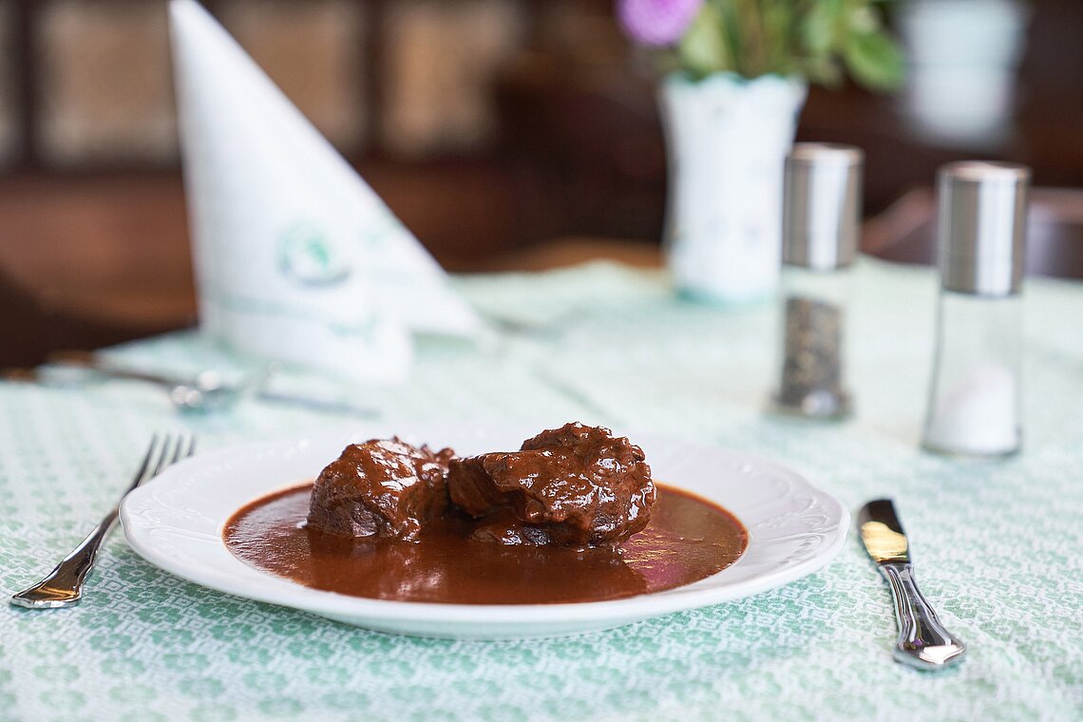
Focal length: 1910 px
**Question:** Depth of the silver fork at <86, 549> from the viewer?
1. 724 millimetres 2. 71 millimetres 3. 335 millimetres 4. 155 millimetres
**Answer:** 1

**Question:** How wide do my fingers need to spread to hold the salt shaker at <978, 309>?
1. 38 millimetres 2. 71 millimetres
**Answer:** 1

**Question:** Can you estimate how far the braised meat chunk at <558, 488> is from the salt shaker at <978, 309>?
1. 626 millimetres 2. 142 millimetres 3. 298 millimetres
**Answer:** 3

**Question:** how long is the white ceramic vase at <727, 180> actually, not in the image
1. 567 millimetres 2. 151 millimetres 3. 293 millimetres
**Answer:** 2

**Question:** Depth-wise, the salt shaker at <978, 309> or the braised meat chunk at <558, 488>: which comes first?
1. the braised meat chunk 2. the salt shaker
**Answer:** 1

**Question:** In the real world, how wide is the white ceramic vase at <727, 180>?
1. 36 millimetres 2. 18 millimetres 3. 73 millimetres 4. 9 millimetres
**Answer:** 3

